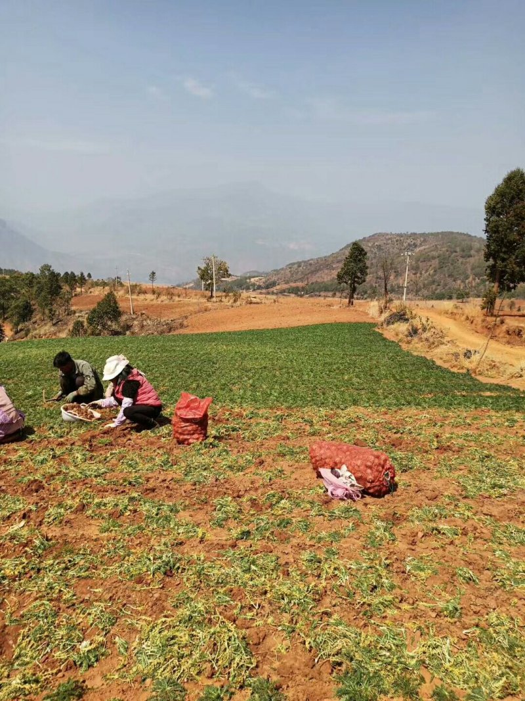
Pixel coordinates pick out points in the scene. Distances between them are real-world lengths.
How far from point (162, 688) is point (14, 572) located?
2408mm

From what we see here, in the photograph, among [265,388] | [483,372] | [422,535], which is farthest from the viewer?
[483,372]

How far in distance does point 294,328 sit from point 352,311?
42.2ft

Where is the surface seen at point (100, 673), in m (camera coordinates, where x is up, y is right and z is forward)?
(-2.79, -1.40, 3.59)

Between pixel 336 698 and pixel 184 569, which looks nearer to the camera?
pixel 336 698

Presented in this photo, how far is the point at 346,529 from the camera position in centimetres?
562

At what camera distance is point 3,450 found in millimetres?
8430

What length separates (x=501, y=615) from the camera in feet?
13.7

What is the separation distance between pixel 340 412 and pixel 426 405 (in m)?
2.95

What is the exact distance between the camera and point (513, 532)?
18.4 feet

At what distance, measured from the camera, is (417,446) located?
897cm

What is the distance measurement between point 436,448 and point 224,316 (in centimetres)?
3670

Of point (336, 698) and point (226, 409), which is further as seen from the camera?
point (226, 409)

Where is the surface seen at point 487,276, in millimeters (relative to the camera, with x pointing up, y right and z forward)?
(6556, 19870, 36625)

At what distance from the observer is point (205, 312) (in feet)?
160

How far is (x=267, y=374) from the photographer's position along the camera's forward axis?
16.3 meters

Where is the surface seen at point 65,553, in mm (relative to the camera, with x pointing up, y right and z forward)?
(-2476, -2400, 5059)

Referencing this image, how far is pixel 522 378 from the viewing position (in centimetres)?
1708

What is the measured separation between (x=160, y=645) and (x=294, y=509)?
2.79 m

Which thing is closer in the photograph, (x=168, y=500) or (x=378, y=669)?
(x=378, y=669)

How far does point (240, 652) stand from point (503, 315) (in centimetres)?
3969

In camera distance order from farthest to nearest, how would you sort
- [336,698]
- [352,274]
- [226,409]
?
[352,274], [226,409], [336,698]

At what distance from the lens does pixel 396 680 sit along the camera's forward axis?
3.51 m
